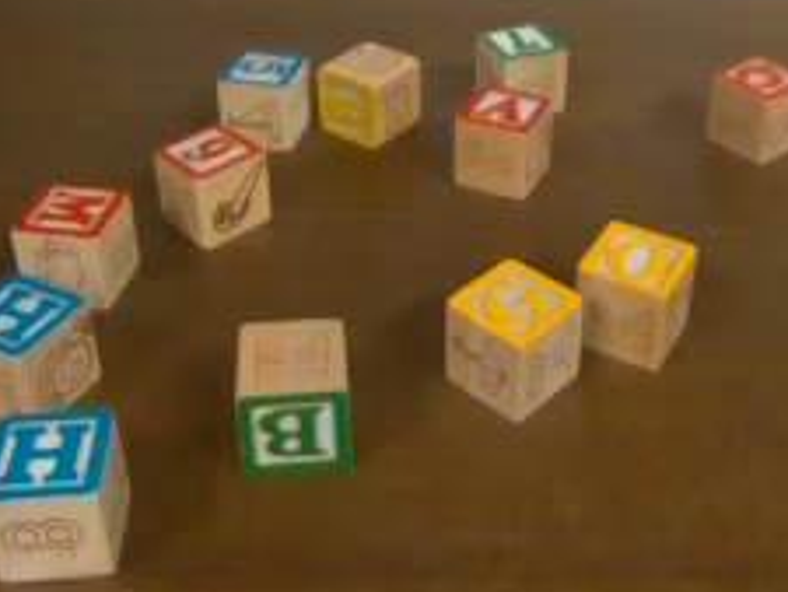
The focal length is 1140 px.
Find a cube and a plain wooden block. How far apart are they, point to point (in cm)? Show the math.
Cube: at (635, 267), depth ≈ 35.0 cm
Plain wooden block: at (215, 201), depth ≈ 39.6 cm
Gap across the image ≈ 14.1 cm
Depth gap = 39.6 - 35.0 = 4.6 cm
Total distance = sqrt(gap across the image^2 + depth gap^2) = sqrt(14.1^2 + 4.6^2) = 14.8 cm
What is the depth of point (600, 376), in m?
0.351
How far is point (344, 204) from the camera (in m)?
0.430
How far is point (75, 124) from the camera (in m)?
0.476
